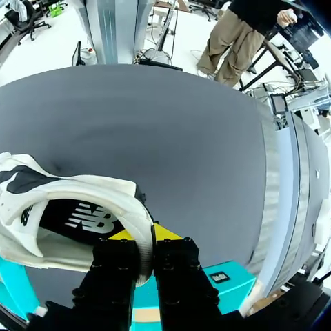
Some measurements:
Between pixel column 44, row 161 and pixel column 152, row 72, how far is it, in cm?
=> approx. 42.8 centimetres
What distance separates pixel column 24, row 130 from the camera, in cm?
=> approx. 28.7 centimetres
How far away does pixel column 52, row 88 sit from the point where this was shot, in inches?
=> approx. 12.6 inches
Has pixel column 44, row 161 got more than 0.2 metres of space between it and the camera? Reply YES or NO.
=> YES
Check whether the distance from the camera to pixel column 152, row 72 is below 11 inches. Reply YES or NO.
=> NO
